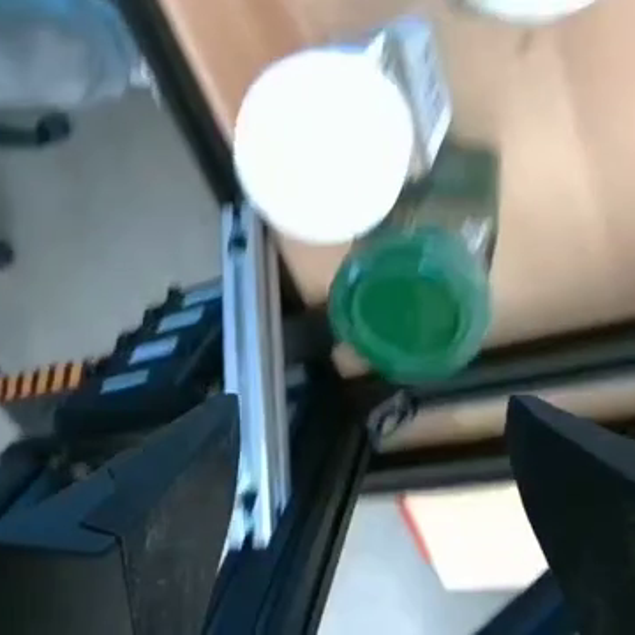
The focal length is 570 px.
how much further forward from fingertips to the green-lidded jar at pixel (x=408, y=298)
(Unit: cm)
The forward distance from the fingertips along the approach axis to the green-lidded jar at pixel (x=408, y=298) is 5.5 cm.
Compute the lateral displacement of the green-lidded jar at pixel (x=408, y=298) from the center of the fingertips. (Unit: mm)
The TCP must translate sideways to align with the green-lidded jar at pixel (x=408, y=298), by 13 mm to the right.
